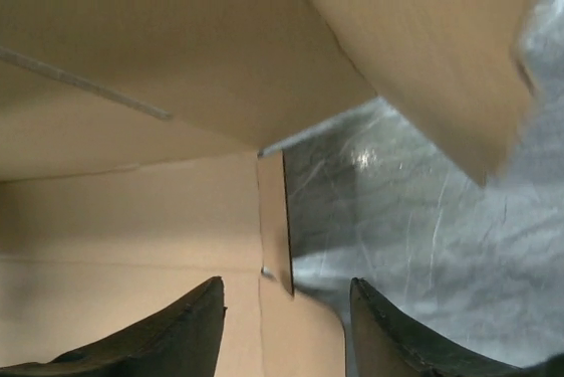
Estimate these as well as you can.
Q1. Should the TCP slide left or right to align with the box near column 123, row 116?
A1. left

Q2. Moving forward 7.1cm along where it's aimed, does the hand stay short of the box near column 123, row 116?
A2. no

